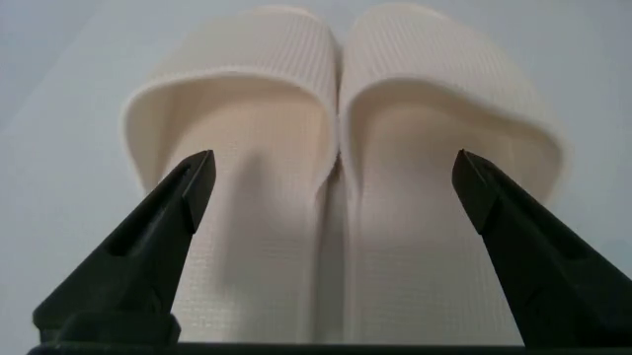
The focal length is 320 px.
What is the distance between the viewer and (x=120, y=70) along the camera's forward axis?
20.7 cm

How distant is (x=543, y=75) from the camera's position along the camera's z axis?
0.631 ft

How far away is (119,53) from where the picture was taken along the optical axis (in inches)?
8.44

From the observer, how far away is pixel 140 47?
0.216 metres
